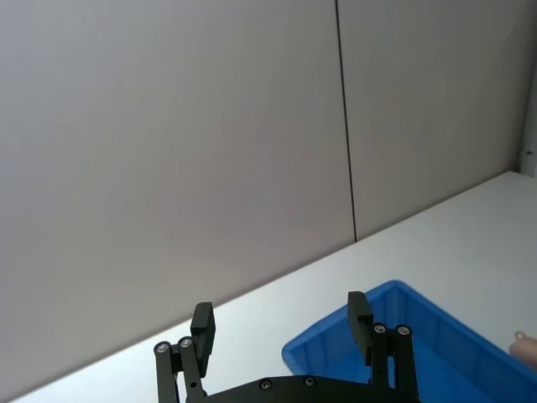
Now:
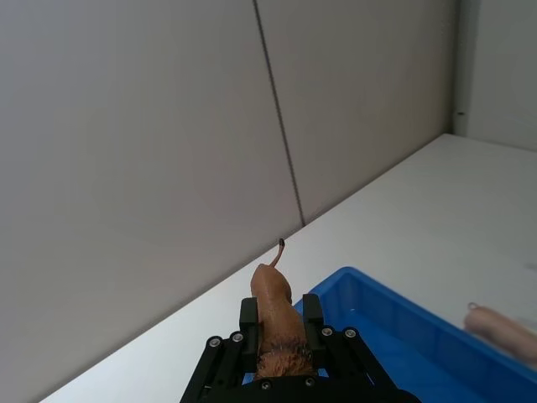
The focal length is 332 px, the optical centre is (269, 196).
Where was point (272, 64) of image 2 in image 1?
[346, 89]
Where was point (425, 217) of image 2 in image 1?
[480, 249]
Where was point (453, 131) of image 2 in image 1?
[519, 168]
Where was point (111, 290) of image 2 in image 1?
[182, 269]
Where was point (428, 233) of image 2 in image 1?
[481, 264]
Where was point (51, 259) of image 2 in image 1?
[142, 234]
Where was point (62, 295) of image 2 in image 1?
[145, 265]
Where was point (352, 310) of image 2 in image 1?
[396, 322]
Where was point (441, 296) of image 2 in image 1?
[488, 325]
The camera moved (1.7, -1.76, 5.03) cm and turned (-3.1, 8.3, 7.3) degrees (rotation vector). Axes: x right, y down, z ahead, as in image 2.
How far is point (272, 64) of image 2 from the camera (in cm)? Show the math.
In image 1: (346, 89)
Lens distortion: small
With the camera's turn undone = (346, 89) rotated by (3.1, -8.3, -7.3) degrees = (283, 65)
Parallax in x = 283 − 272 = 11 px
Pixels from centre = 283 − 269 = 14 px
Depth = (focal length × move right − pixels from centre × move ahead) / parallax = (332 × 1.7 − 14 × 5.03) / 11 = (564.4 − 70.42) / 11 = 493.98 / 11 = 44.9 cm
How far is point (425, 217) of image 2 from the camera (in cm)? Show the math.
In image 1: (480, 249)
Lens distortion: small
With the camera's turn undone = (480, 249) rotated by (3.1, -8.3, -7.3) degrees = (420, 205)
Parallax in y = 205 − 217 = -12 px
Pixels from centre = 205 − 196 = 9 px
Depth = (focal length × move down − pixels from centre × move ahead) / parallax = (332 × (-1.76) − 9 × 5.03) / (-12) = (-584.32 − 45.27) / (-12) = -629.59 / (-12) = 52.5 cm
